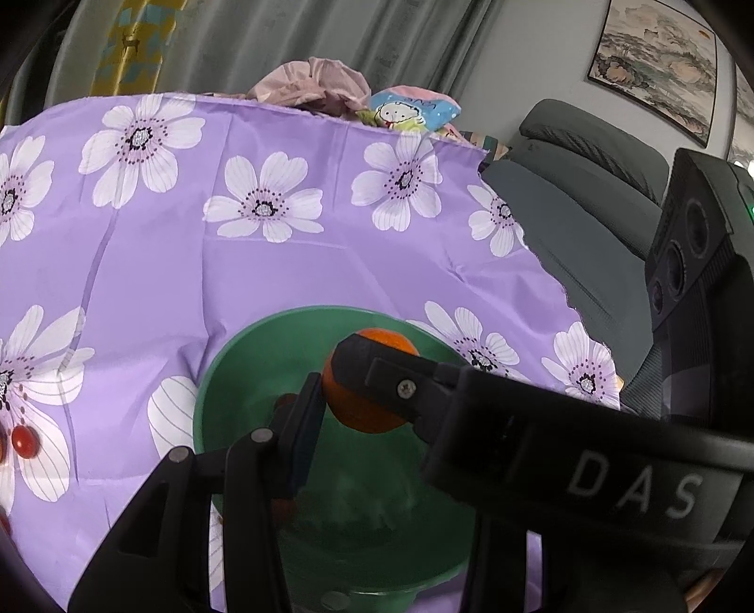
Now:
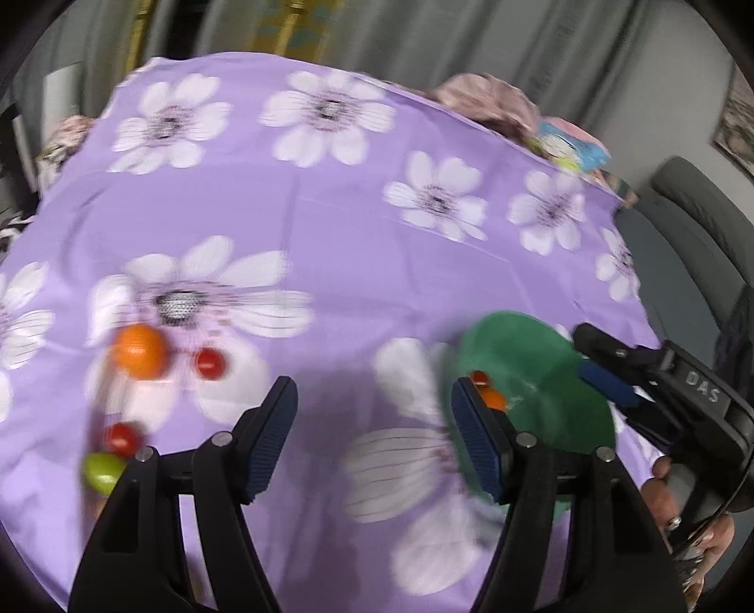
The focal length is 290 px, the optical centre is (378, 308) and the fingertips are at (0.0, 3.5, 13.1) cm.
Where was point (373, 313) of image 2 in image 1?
[143, 355]
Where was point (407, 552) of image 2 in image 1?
out of view
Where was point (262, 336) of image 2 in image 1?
[50, 405]
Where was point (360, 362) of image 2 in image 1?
[132, 414]
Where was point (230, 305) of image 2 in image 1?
[26, 378]
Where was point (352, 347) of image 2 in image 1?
[125, 399]
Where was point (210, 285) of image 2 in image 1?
[20, 361]
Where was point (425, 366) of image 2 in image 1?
[186, 406]
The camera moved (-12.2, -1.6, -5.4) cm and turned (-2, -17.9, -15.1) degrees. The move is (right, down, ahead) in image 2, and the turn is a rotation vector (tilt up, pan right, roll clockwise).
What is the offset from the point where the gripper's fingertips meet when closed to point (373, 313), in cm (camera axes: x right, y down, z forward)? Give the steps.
In image 1: (143, 355)
Lens distortion: too large to triangulate
Estimated depth ≈ 27.2 cm
Right of the camera = (x − centre x) × depth / focal length = (373 − 378) × 27.2 / 290 = -0.5 cm
Down from the camera = (y − centre y) × depth / focal length = (313 − 308) × 27.2 / 290 = 0.5 cm
Offset = (right, down, depth) − fingertips = (-0.5, 0.5, 27.2) − (0.0, 3.5, 13.1) = (-0.5, -3.0, 14.1) cm
Between the fingers? no
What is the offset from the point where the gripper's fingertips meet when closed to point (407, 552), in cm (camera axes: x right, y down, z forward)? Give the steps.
In image 1: out of view, so can't triangulate
Estimated depth ≈ 15.0 cm
Right of the camera ≈ 2.1 cm
Down from the camera ≈ 17.3 cm
Offset = (right, down, depth) − fingertips = (2.1, 17.3, 15.0) − (0.0, 3.5, 13.1) = (2.1, 13.8, 1.9) cm
Between the fingers? no
